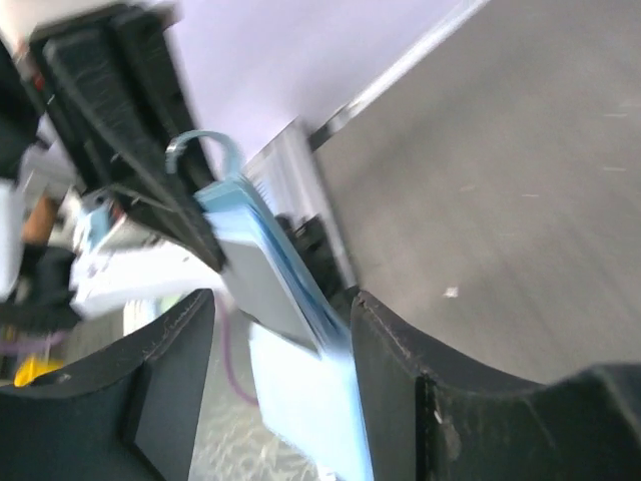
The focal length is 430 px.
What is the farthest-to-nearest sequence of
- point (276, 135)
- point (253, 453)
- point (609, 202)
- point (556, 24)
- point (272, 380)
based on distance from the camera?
point (276, 135) > point (253, 453) > point (556, 24) > point (609, 202) > point (272, 380)

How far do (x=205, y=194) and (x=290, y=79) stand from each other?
0.559 m

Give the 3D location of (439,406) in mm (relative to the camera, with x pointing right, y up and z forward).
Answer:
(18, -25, 66)

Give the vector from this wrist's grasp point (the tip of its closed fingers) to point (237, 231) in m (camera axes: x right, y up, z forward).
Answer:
(-0.020, 0.023, 0.029)

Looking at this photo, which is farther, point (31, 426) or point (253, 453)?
point (253, 453)

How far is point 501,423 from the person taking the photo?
0.163 feet

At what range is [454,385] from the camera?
6.8 centimetres

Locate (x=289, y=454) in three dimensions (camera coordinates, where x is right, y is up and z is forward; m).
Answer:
(-0.040, -0.274, 0.548)

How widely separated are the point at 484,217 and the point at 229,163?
0.361 metres

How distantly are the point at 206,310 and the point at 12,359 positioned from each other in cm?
397.8

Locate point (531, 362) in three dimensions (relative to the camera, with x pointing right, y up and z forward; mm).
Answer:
(193, -112, 410)

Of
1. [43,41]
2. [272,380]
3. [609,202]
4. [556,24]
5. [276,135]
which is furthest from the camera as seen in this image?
[276,135]

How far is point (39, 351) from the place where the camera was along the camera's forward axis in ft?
10.890

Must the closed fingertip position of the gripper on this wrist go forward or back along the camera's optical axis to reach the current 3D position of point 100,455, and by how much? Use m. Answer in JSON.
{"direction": "back", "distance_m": 0.090}

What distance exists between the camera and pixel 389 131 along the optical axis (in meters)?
0.610

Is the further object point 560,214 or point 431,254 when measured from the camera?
point 431,254

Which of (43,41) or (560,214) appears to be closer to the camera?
(43,41)

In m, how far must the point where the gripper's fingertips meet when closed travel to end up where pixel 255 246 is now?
0.029

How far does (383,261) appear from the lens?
21.70 inches

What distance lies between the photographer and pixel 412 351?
0.091 metres

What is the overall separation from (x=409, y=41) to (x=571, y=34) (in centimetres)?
26.5

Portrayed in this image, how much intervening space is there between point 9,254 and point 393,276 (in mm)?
406

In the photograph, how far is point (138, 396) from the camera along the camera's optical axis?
2.86 inches

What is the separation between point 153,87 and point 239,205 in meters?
0.081

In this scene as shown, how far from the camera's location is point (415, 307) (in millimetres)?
504

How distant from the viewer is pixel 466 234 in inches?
19.31

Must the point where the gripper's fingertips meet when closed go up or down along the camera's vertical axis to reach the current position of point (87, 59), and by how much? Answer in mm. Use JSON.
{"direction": "up", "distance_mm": 98}
